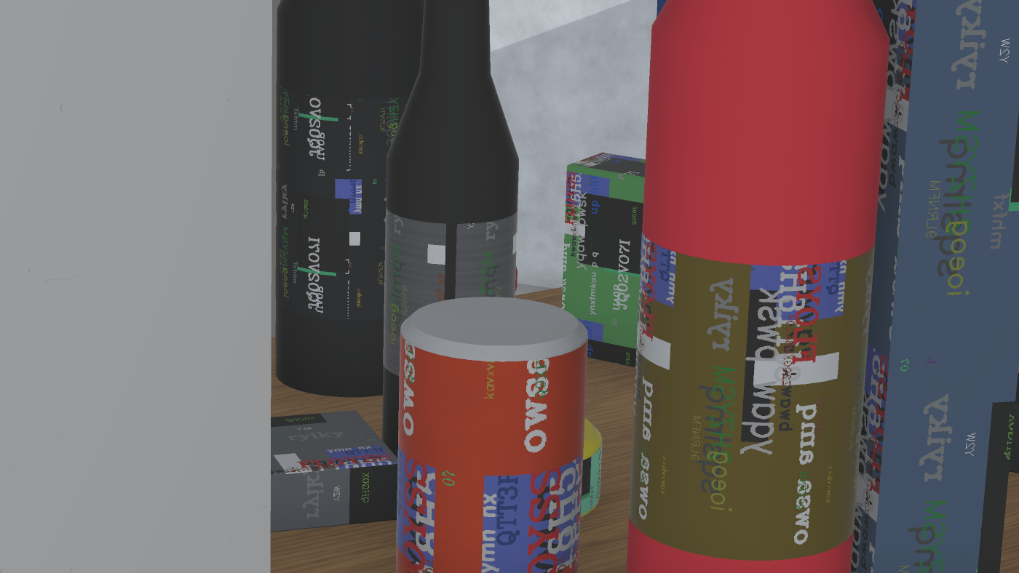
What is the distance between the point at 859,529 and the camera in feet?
3.153

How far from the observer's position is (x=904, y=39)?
90.0cm

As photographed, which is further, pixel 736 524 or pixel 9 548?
pixel 736 524

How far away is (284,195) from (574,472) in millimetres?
295

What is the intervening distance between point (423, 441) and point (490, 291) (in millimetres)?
164

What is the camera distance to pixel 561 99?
3.688 meters

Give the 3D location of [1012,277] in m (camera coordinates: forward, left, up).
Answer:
(0.930, -0.191, 0.003)

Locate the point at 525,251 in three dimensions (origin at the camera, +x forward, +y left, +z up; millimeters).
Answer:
(3772, -25, 54)

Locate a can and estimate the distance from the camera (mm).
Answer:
(490, 438), 942 mm

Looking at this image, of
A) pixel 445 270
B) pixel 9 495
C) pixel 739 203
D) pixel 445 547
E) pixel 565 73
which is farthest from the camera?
pixel 565 73

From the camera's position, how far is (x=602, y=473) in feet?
3.676

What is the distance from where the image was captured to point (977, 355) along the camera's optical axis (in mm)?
935

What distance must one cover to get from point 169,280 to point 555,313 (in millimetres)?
311

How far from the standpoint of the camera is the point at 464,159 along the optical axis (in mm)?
1084

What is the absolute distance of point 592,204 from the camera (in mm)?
1262

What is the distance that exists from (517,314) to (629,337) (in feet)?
0.979

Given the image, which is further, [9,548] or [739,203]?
[739,203]

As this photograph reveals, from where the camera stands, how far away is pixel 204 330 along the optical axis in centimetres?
70.4
